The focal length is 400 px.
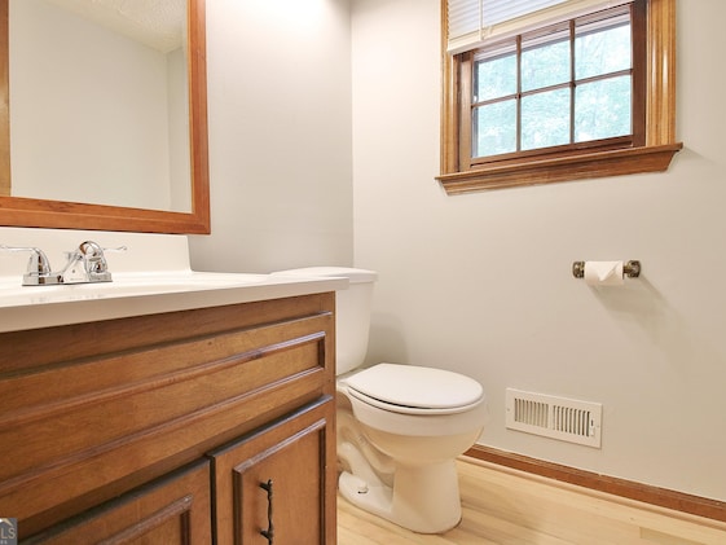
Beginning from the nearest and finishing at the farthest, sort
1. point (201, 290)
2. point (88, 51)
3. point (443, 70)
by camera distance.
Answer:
1. point (201, 290)
2. point (88, 51)
3. point (443, 70)

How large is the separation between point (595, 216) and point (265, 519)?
1398 mm

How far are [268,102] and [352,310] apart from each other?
0.85m

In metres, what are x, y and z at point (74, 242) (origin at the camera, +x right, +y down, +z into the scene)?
(-0.69, -0.07, 0.93)

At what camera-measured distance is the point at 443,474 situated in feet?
4.16

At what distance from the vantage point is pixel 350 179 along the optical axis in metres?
1.95

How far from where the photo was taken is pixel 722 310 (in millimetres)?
1287

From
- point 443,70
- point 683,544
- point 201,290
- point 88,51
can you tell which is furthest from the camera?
point 443,70

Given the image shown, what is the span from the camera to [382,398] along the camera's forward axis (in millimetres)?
1186

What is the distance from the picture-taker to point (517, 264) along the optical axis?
1587 millimetres

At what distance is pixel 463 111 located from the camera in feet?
5.67

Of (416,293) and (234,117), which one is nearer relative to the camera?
(234,117)

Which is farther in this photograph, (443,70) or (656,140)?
(443,70)

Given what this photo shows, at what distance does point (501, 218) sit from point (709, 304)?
2.31 ft

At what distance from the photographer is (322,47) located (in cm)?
176

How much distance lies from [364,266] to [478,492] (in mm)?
1049

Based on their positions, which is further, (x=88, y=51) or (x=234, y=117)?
(x=234, y=117)

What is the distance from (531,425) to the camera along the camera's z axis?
157 centimetres

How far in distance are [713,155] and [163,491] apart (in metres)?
1.69

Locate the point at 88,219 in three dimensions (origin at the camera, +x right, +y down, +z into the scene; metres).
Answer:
(-0.68, -0.13, 0.97)

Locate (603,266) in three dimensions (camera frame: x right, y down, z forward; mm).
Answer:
(818, -22, 1389)

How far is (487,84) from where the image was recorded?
171 centimetres

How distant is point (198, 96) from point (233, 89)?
18 cm
